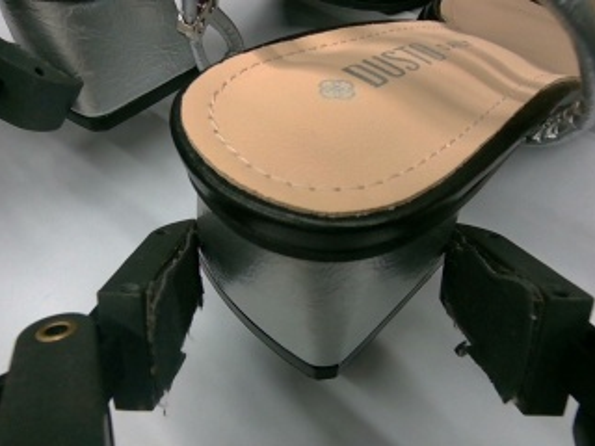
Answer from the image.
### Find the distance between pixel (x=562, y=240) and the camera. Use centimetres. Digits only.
14.3

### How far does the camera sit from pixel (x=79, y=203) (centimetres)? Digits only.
16.1

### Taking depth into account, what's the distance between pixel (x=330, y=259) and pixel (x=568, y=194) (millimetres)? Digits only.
133

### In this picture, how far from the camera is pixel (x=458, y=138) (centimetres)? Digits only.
7.1

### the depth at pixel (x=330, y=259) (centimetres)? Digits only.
6.3

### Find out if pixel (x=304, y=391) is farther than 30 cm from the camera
no

